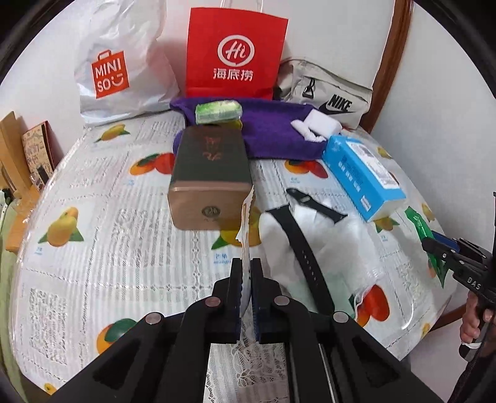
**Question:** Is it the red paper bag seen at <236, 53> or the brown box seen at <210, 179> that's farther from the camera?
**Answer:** It would be the red paper bag.

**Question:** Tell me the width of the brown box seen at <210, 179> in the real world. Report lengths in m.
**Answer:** I'd put it at 0.075 metres.

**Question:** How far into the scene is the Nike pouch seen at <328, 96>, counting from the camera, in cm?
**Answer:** Close to 42.5 centimetres.

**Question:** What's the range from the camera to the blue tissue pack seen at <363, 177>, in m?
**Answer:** 0.246 metres or so.

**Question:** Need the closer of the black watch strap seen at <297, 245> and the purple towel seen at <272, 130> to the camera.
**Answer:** The black watch strap is nearer.

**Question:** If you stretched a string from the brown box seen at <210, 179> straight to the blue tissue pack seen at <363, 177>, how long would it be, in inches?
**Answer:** 8.9 inches

